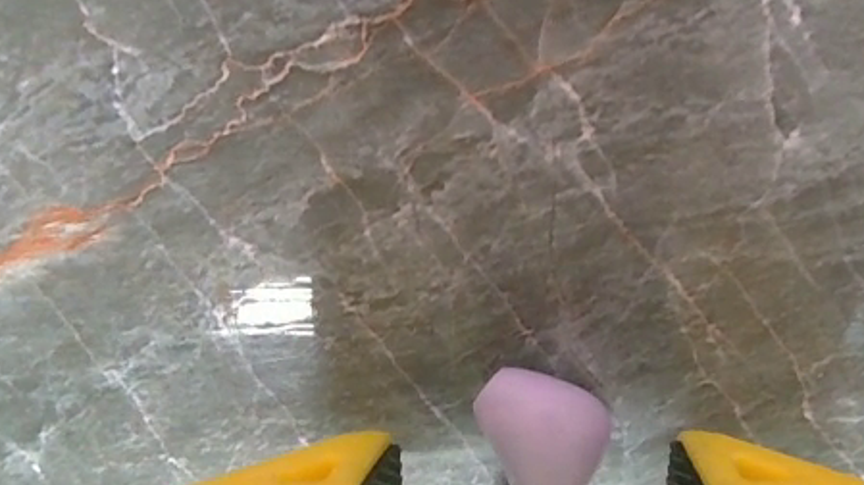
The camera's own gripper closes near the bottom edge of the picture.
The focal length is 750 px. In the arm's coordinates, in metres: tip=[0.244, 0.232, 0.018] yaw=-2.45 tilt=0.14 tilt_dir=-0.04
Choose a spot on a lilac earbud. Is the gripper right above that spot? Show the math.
Lilac earbud: pixel (539, 435)
Going straight down, the gripper lands at: (534, 465)
Gap right in the image ≈ 0.002 m
Gap up in the image ≈ 0.007 m
Image right, in the arm's axes = (cos(yaw), sin(yaw)) = (cos(-2.45), sin(-2.45)) = (-0.770, -0.638)
Image up, in the arm's axes = (-sin(yaw), cos(yaw)) = (0.638, -0.770)
Move = gap right · image right + gap up · image up = 0.002 · (-0.770, -0.638) + 0.007 · (0.638, -0.770) = (0.003, -0.007) m
Goal = tip + move = (0.244, 0.232) + (0.003, -0.007) = (0.247, 0.225) m
Distance to move = √(0.003² + (-0.007)²) = 0.008 m
Lined up (within 0.02 m)? 0.008 < 0.02, so yes
